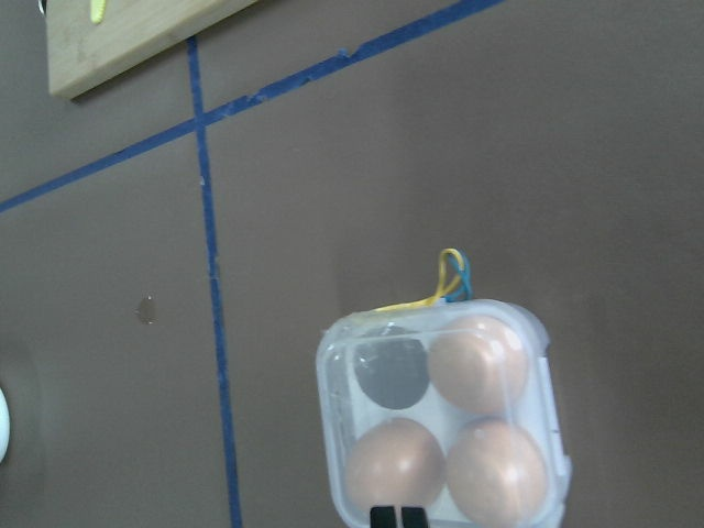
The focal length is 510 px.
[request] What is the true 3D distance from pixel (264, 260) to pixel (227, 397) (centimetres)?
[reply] 10.1 centimetres
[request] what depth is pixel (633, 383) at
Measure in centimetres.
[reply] 23.0 centimetres
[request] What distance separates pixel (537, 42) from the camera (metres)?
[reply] 0.256 metres
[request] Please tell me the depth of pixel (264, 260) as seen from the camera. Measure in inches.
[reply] 13.5 inches
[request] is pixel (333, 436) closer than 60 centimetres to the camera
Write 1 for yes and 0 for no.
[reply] 1
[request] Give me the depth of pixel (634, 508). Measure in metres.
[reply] 0.227 metres
